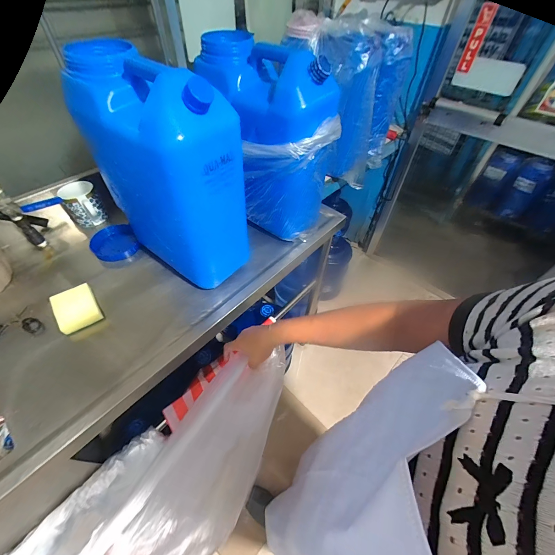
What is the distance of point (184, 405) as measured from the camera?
2.519 feet

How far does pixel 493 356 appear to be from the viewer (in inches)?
9.11

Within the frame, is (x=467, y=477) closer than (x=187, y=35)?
Yes

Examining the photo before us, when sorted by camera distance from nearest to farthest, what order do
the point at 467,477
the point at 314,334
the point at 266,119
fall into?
1. the point at 467,477
2. the point at 314,334
3. the point at 266,119

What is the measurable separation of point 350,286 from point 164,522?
184.5 cm

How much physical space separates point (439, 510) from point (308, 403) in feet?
4.309

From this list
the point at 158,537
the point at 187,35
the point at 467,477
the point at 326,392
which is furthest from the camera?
the point at 326,392

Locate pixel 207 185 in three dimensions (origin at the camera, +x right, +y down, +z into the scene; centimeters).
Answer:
(-12.0, -15.7, 45.8)

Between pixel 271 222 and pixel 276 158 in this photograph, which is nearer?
pixel 276 158

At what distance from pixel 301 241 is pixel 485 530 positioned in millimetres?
657

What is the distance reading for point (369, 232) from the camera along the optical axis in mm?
1992

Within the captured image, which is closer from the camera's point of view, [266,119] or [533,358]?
[533,358]

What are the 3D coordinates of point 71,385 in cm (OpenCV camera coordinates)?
(-41.0, 21.4, 53.6)

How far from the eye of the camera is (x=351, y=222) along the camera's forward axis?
1922mm

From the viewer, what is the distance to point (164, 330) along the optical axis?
2.067 ft

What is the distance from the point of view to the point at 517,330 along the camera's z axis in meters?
0.227

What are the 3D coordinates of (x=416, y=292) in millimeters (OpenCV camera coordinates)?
(1038, 112, 2012)

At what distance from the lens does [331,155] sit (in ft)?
3.215

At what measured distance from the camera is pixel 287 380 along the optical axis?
1397mm

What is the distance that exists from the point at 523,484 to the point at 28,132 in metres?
1.194

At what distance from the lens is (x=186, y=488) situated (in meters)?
0.370

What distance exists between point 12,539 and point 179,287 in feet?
2.158

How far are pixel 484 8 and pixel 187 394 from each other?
1.677 m
